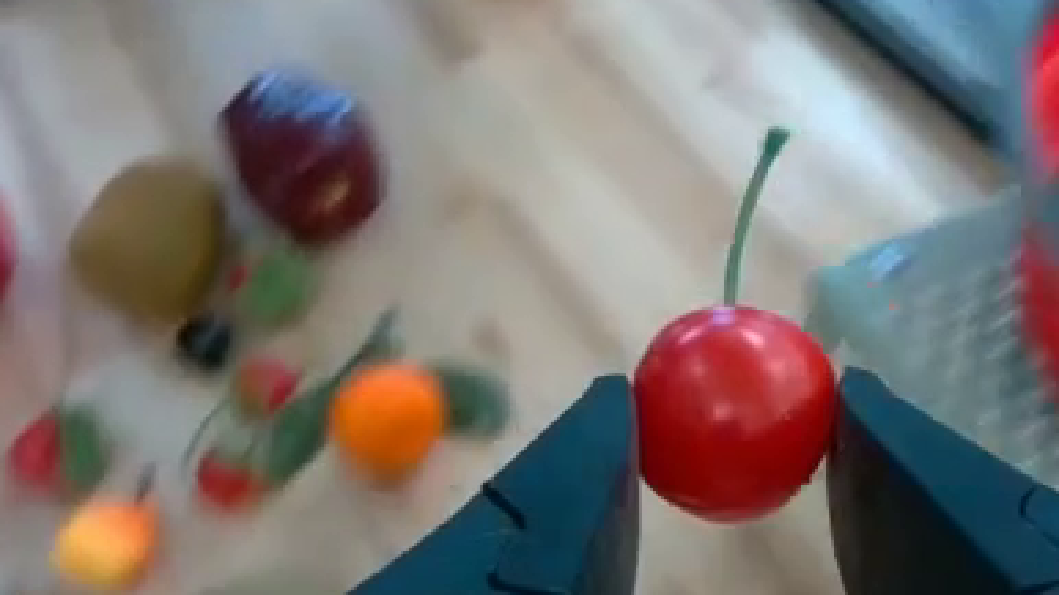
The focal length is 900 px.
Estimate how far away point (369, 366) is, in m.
0.39
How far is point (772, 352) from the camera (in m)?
0.10
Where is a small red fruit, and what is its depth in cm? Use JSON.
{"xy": [226, 483], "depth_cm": 34.8}
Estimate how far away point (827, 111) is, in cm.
49.7
